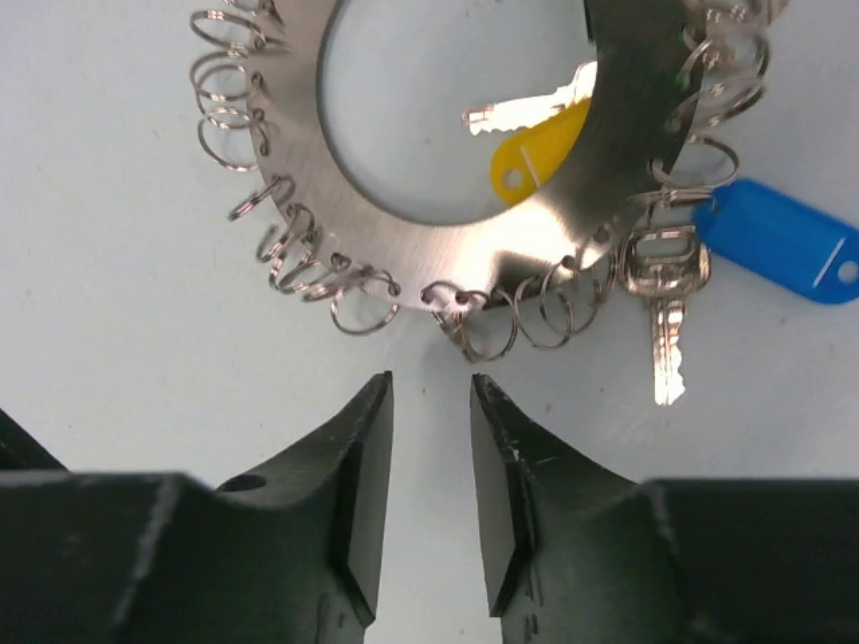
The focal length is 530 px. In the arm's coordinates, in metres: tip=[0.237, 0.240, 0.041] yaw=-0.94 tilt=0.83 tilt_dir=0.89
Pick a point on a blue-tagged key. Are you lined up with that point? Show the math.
Blue-tagged key: at (784, 242)
Spot straight below the gripper: (457, 365)
Gap right in the picture: about 0.095 m
Gap up in the picture: about 0.041 m
Picture right, in the arm's axes = (cos(yaw), sin(yaw)) = (cos(-0.94), sin(-0.94)) = (0.590, -0.808)
Picture up, in the arm's axes = (-sin(yaw), cos(yaw)) = (0.808, 0.590)
Move = gap right * picture right + gap up * picture up = 0.095 * (0.590, -0.808) + 0.041 * (0.808, 0.590) = (0.089, -0.053) m
New position = tip + move = (0.237, 0.240) + (0.089, -0.053) = (0.326, 0.187) m
Length of the move = sqrt(0.089^2 + (-0.053)^2) = 0.104 m
Lined up (within 0.02 m)? 0.104 >= 0.02, so no
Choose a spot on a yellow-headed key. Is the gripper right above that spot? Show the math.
Yellow-headed key: at (537, 154)
Spot straight below the gripper: (457, 365)
Gap right in the picture: about 0.026 m
Gap up in the picture: about 0.068 m
Picture right, in the arm's axes = (cos(yaw), sin(yaw)) = (cos(-0.94), sin(-0.94)) = (0.590, -0.808)
Picture up, in the arm's axes = (-sin(yaw), cos(yaw)) = (0.808, 0.590)
Move = gap right * picture right + gap up * picture up = 0.026 * (0.590, -0.808) + 0.068 * (0.808, 0.590) = (0.070, 0.019) m
New position = tip + move = (0.237, 0.240) + (0.070, 0.019) = (0.307, 0.259) m
Length of the move = sqrt(0.070^2 + 0.019^2) = 0.073 m
Lined up (within 0.02 m)? 0.073 >= 0.02, so no
